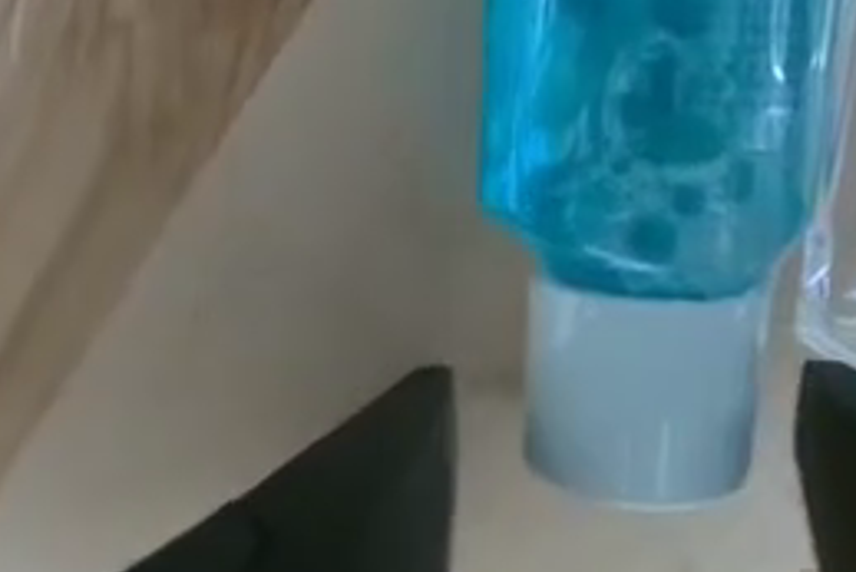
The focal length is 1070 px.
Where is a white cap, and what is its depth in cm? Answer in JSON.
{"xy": [642, 362], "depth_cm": 9.7}
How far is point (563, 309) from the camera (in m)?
0.097
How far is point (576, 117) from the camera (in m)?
0.090
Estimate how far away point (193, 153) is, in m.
0.097
